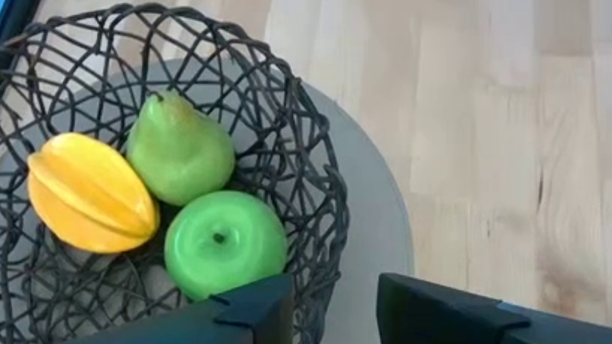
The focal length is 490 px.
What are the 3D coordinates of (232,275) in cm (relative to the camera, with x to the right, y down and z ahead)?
(-4.6, 6.6, 30.0)

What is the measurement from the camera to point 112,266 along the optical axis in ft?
1.238

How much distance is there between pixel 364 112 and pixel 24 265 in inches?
12.14

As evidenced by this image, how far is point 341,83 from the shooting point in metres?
0.438

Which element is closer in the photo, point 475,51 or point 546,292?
point 546,292

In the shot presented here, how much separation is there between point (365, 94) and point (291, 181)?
0.112 m

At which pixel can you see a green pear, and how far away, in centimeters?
[180,147], 33.2 centimeters

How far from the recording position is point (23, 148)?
411 millimetres

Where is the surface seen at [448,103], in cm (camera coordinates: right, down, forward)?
(12.0, -5.7, 42.0)

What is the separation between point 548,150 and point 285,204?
216 millimetres

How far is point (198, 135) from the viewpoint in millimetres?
339

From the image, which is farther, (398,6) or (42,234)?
(398,6)

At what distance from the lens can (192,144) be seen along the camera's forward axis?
336mm

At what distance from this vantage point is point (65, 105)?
425 millimetres

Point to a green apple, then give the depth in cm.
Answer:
(225, 241), 30.8 cm

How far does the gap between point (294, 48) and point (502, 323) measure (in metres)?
0.420

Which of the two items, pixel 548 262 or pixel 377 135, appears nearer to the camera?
pixel 548 262

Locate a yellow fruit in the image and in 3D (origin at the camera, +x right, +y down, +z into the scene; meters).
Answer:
(92, 195), at (-0.150, 0.017, 0.333)

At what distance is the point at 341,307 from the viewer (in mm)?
348

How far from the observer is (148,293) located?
367 mm
